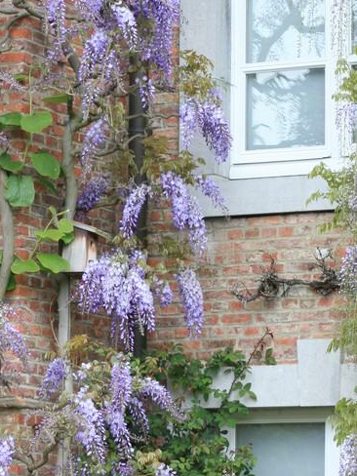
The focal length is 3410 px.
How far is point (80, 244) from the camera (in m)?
14.516
